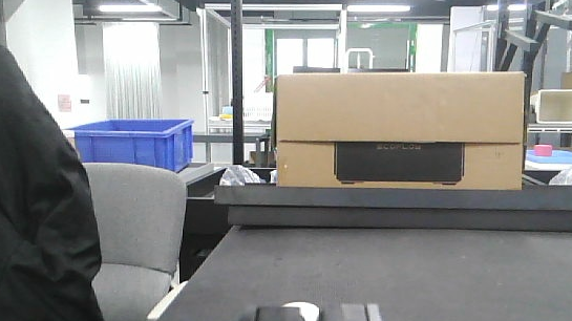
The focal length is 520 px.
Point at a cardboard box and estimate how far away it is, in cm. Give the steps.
Location: (352, 130)
Endpoints: (277, 131), (523, 131)
Size in pixels = 523 - 277 = 246 px
True size: about 45.0 cm
Distance from the camera = focal length * true size / size in pixels = 520 * 45.0 / 246 = 95.1 cm
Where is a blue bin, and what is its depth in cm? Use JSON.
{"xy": [151, 142], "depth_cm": 153.9}
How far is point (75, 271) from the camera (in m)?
0.701
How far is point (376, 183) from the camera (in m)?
0.963
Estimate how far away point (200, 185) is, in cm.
170.8
